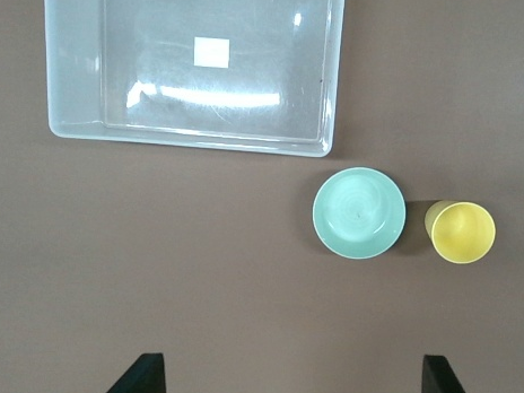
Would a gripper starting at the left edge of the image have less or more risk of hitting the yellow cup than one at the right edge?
Less
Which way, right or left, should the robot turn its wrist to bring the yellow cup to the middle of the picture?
Right
